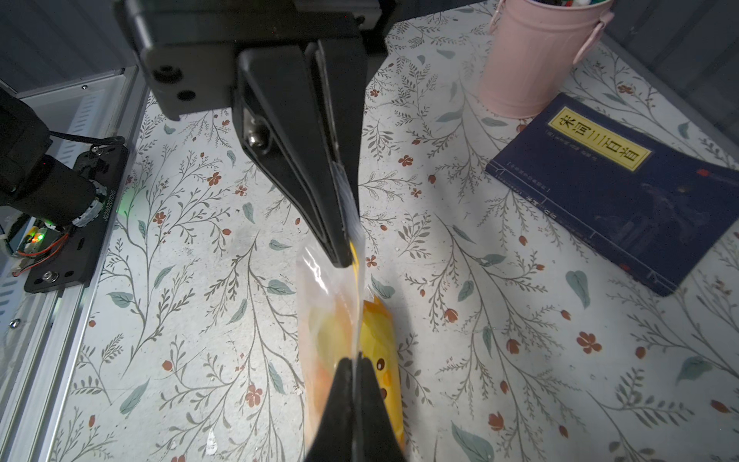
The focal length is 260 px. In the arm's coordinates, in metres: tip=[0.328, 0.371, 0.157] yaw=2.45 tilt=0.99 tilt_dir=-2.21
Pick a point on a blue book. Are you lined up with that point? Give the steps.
Blue book: pixel (645, 203)
Going straight down, the gripper lands at: (360, 374)
Offset right in the image ~ 0.255 m
Offset up in the image ~ 0.136 m
Image right, in the arm's axes = (cos(yaw), sin(yaw)) = (cos(2.45), sin(2.45)) = (-0.770, 0.638)
Image up, in the arm's axes = (-sin(yaw), cos(yaw)) = (-0.638, -0.770)
Move = offset right * image right + offset up * image up = 0.255 * (-0.770, 0.638) + 0.136 * (-0.638, -0.770) = (-0.283, 0.058) m
New position = tip + move = (0.328, 0.371) + (-0.283, 0.058) = (0.045, 0.429) m
Distance to move = sqrt((-0.283)**2 + 0.058**2) = 0.289 m
Lined up (within 0.02 m)? 0.289 >= 0.02, so no
